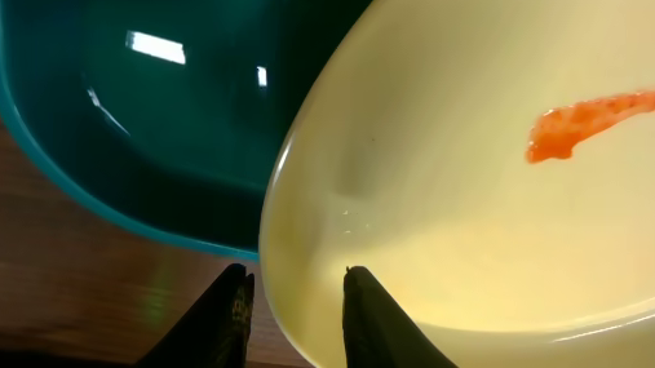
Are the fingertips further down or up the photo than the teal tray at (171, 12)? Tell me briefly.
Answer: In the photo, the fingertips appear further down.
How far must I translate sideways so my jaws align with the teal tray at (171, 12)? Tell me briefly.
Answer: Estimate: 2.6 cm left.
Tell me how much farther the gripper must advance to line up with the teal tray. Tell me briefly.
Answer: About 2.1 cm along the axis.
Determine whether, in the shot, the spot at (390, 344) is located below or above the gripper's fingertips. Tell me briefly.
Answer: The spot at (390, 344) appears below the gripper's fingertips in the shot.
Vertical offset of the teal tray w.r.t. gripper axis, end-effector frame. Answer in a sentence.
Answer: Jog 5.7 cm up.
